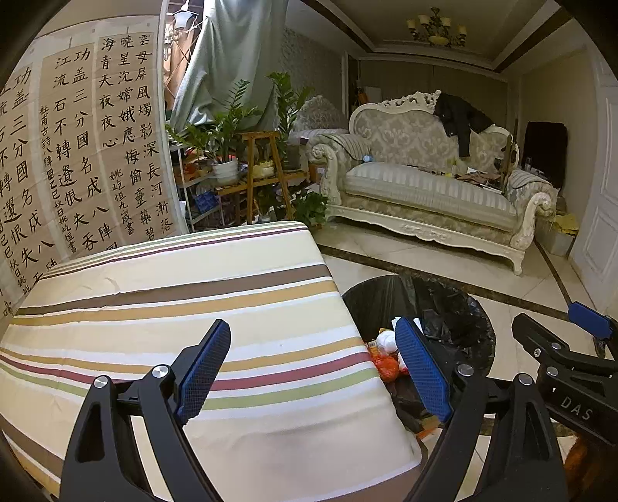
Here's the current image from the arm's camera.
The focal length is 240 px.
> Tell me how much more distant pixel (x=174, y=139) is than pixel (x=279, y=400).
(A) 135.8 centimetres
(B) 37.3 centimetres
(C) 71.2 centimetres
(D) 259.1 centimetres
C
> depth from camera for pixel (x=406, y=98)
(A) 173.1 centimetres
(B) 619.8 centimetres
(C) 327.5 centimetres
A
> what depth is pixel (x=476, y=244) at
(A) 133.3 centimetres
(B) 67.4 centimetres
A
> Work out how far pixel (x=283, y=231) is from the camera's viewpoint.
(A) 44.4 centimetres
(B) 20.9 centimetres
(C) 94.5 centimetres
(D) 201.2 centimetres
A
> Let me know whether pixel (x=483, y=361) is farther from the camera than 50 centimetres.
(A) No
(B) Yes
A
